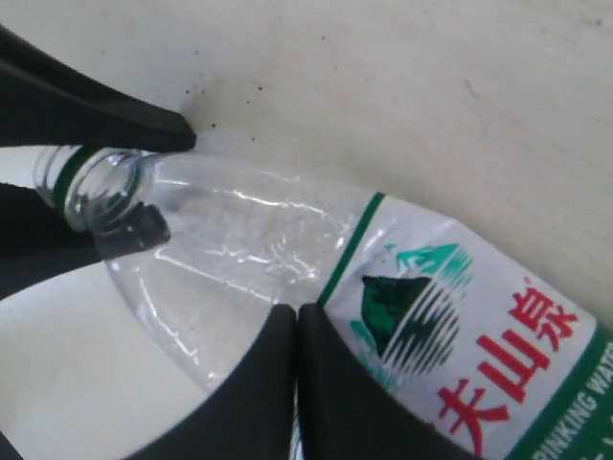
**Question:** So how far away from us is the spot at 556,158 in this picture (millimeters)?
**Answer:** roughly 101 millimeters

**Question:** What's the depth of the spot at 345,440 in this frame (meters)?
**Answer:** roughly 0.063 meters

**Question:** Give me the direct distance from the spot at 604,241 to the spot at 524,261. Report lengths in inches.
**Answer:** roughly 0.7 inches

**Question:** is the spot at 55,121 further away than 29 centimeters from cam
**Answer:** no

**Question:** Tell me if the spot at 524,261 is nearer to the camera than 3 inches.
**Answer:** no

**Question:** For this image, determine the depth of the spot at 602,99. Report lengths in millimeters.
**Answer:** roughly 95 millimeters

